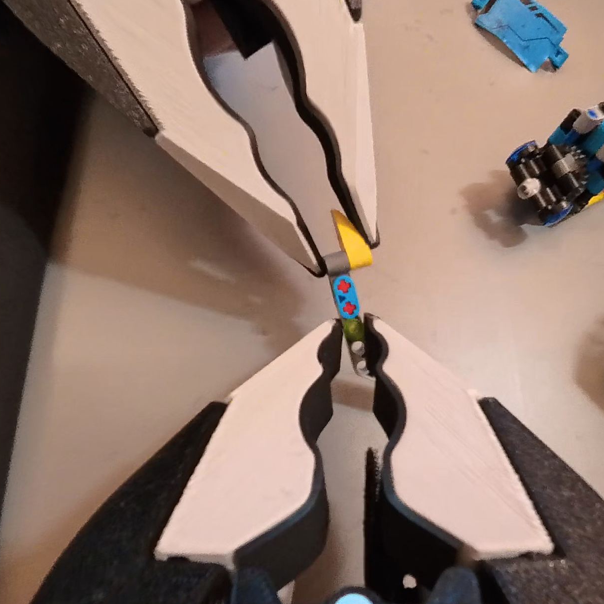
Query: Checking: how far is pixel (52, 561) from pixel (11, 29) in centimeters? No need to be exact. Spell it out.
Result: Twenty-three centimetres.
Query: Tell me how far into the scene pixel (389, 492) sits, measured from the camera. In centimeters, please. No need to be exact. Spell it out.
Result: Seven centimetres.
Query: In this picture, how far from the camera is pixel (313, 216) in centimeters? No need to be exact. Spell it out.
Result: Twenty-one centimetres.
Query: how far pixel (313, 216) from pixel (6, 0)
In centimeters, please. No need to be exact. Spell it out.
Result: Twelve centimetres.
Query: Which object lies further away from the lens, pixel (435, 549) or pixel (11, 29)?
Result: Pixel (11, 29).
